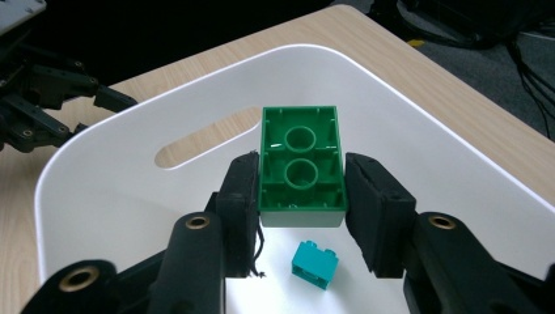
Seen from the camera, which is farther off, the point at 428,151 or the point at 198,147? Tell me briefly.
The point at 198,147, by depth.
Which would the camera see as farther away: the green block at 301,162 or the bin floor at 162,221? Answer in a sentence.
The more distant is the bin floor.
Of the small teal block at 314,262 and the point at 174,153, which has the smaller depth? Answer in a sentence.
It's the small teal block at 314,262.
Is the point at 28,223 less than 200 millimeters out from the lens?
no
